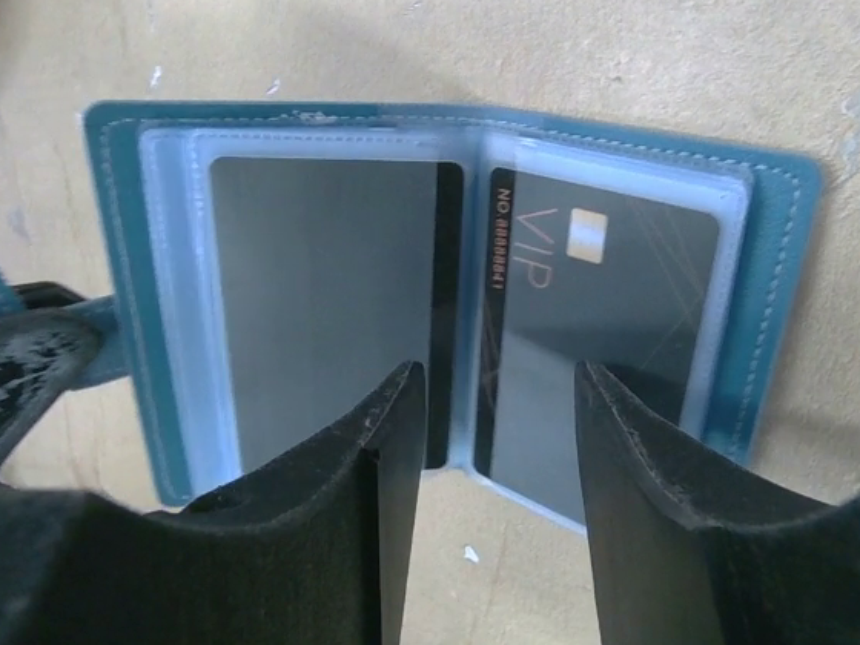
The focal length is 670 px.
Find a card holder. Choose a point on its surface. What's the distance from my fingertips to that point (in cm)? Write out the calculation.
Where the fingertips would meet: at (498, 374), depth ≈ 15.0 cm
Card holder: at (495, 244), depth ≈ 15.4 cm
Ahead = object depth − fingertip depth = 15.4 − 15.0 = 0.4 cm
Right of the fingertips ≈ -0.1 cm
Down from the fingertips ≈ -2.9 cm
Distance = √(ahead² + right² + down²) = √(0.4² + (-0.1)² + (-2.9)²) = 2.9 cm
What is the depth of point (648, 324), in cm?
14.2
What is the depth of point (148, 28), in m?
0.209
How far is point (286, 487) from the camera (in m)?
0.080
